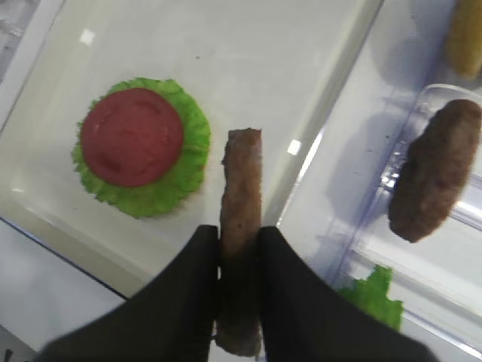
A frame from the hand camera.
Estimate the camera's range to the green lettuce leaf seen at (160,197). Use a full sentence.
The camera depth at the green lettuce leaf seen at (160,197) is 294 mm.

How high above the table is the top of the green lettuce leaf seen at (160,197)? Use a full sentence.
The top of the green lettuce leaf seen at (160,197) is 26 mm above the table.

